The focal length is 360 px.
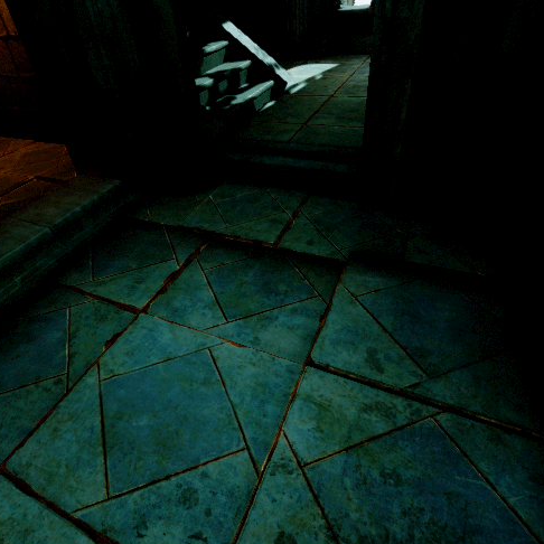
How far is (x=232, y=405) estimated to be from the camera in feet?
5.25

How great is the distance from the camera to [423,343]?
176 cm

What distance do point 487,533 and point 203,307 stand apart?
59.8 inches

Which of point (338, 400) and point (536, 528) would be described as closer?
point (536, 528)

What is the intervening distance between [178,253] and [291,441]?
148cm

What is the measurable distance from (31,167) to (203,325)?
3.03 m

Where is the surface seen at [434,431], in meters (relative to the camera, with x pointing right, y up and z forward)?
(0.61, -0.60, 1.44)

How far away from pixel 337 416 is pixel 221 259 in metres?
1.30

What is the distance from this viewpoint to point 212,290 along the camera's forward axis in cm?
220

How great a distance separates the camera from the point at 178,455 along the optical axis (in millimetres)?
1455

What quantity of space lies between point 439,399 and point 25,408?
1851 mm

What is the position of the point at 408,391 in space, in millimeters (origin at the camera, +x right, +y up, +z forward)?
(567, -496, 1582)

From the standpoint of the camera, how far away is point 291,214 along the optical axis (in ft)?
8.84

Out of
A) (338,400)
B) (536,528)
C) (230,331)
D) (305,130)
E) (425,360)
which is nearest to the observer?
(536,528)

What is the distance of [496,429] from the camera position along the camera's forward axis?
1442 millimetres

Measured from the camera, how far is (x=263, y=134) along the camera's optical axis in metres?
3.74

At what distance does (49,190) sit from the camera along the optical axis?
3.17 metres

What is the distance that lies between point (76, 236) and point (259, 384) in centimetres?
184

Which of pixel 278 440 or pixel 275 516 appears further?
pixel 278 440

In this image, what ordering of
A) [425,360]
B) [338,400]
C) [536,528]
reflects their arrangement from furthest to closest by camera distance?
1. [425,360]
2. [338,400]
3. [536,528]

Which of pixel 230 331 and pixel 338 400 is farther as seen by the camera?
pixel 230 331

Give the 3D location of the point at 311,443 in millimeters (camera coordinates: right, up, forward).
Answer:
(146, -652, 1427)

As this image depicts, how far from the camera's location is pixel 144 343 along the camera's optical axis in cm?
188
